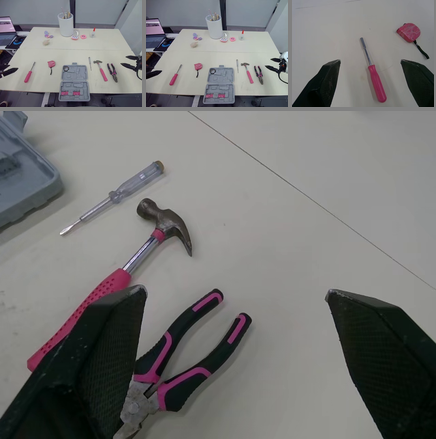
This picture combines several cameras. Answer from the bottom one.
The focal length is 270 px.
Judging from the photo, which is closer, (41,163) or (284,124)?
(41,163)

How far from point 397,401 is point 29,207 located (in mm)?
317

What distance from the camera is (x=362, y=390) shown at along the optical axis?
0.261ft

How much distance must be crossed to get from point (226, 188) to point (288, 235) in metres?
0.090

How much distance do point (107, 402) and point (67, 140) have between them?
13.74 inches

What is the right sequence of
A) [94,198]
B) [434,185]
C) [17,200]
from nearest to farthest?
[17,200]
[94,198]
[434,185]

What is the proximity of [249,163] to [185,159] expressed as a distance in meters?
0.079

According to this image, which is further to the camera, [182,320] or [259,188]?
[259,188]

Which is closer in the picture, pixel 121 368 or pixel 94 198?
pixel 121 368

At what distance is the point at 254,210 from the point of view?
0.297 m

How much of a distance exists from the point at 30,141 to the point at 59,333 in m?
0.239

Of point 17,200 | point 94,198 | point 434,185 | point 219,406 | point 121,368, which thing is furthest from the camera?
point 434,185

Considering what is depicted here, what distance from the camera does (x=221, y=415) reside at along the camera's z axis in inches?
8.21

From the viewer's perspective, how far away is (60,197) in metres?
0.280

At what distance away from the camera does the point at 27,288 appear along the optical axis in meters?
0.240

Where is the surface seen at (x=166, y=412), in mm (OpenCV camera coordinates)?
(-39, 104, 205)

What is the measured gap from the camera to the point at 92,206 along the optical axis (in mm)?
283

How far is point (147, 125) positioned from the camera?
0.343m

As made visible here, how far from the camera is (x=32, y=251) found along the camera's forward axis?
256 millimetres

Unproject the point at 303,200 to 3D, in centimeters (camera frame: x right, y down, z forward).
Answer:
(10.1, -9.0, 31.1)

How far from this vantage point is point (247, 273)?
0.862 feet

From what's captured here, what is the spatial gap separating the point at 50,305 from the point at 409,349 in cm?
26.0

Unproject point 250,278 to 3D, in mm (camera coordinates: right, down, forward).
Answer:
(33, 1, 261)
